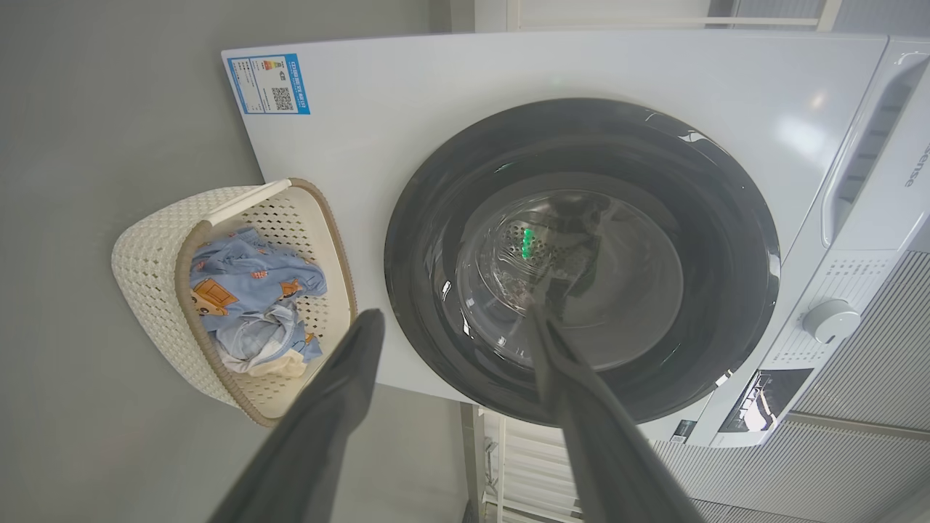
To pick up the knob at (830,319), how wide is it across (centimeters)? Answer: 5.3 centimeters
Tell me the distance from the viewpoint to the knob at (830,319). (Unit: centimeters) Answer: 38.3 centimeters
